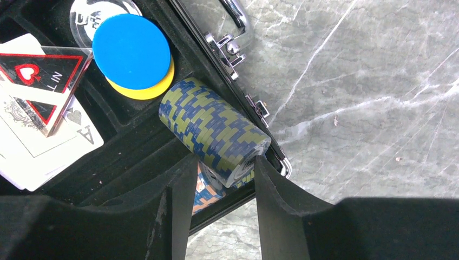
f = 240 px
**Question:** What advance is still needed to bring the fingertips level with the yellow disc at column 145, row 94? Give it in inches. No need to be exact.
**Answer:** ~2 in

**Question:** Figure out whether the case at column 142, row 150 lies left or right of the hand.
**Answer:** left

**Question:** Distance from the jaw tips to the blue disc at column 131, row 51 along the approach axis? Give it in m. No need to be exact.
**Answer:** ~0.06 m

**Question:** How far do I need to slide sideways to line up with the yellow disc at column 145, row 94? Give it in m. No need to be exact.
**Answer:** left 0.06 m

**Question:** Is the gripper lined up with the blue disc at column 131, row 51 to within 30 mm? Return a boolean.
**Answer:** false

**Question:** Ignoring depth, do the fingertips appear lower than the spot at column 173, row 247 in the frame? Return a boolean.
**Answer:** false

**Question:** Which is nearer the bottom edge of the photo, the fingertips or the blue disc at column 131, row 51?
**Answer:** the fingertips

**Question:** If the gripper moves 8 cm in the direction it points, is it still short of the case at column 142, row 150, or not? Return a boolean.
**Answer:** false

